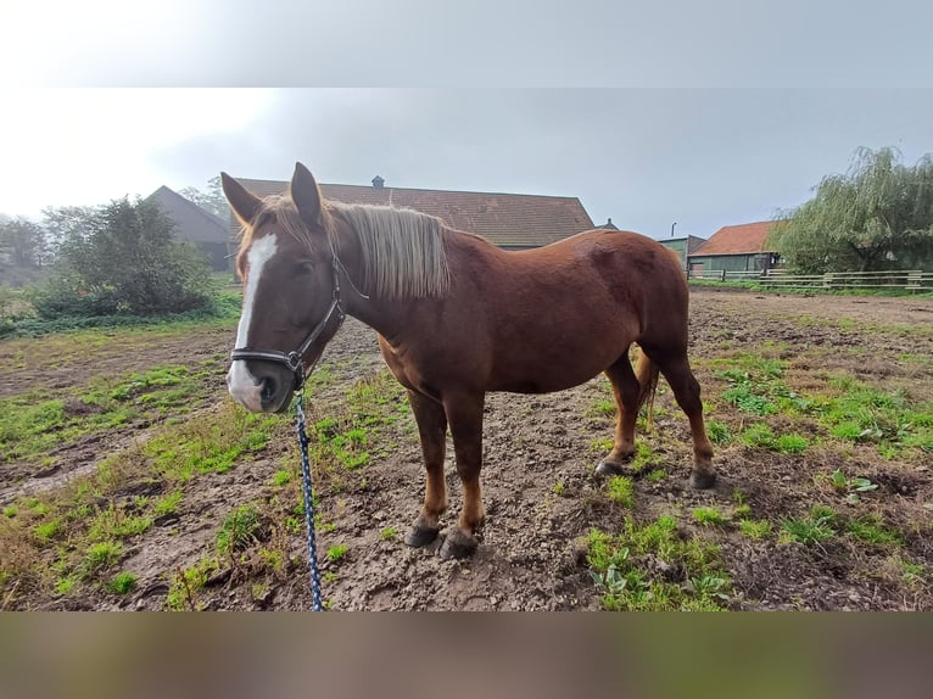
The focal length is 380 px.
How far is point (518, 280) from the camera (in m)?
1.67
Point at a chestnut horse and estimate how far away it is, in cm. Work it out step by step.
Pixel: (456, 324)
Edge pixels: (244, 280), (690, 372)
Span in pixels = √((690 − 244)² + (372 − 280)²) = 455 px
Real span ≈ 185.3 cm
Depth = focal length × real span / span in pixels = 380 × 185.3 / 455 = 154.8 cm
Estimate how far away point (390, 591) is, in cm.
148.3
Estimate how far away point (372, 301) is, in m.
1.44
